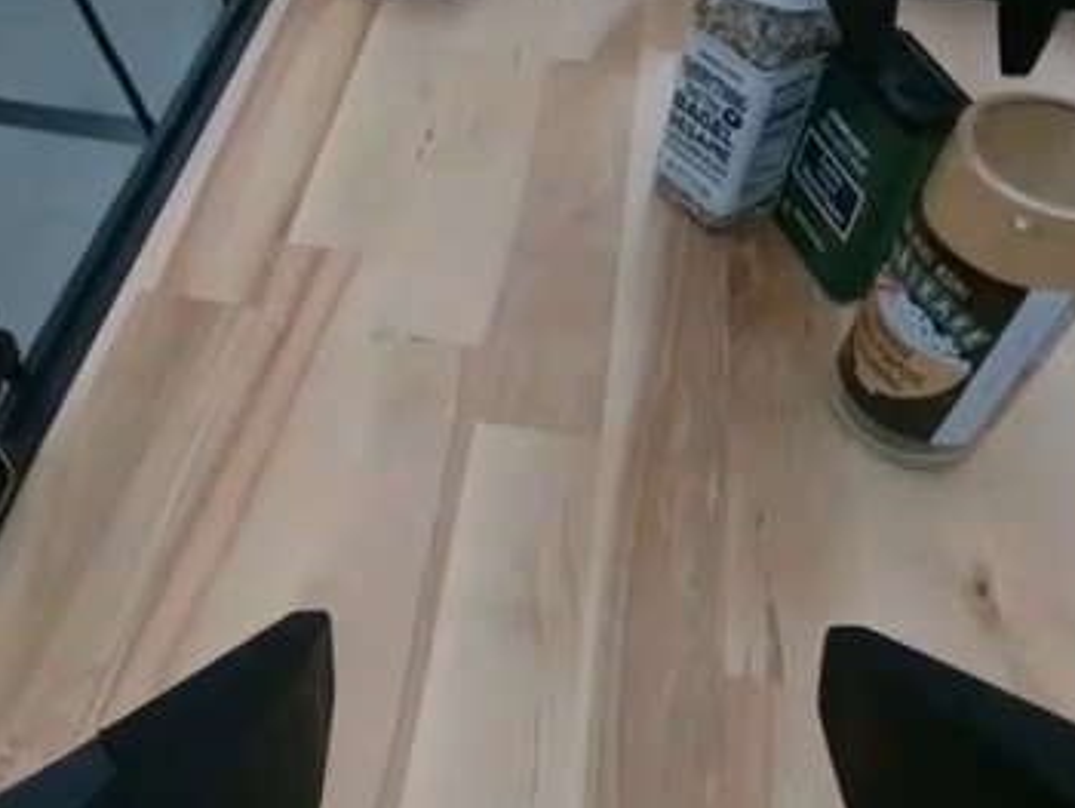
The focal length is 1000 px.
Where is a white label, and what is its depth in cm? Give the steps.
Pixel: (738, 112)
Opposite edges: (711, 211), (750, 65)
Size in the image = √((750 - 711)² + (211 - 65)²) = 151 px
True size ≈ 5.9 cm
Distance from the camera = focal length × true size / size in the image = 1000 × 5.9 / 151 = 39.1 cm
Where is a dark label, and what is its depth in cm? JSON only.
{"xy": [990, 271], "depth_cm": 27.9}
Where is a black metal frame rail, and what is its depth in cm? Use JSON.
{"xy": [87, 333], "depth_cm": 36.0}
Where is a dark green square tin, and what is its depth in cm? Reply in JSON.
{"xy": [855, 185], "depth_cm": 36.2}
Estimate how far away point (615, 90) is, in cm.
46.9
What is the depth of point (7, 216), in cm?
162.3
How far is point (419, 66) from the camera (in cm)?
47.0
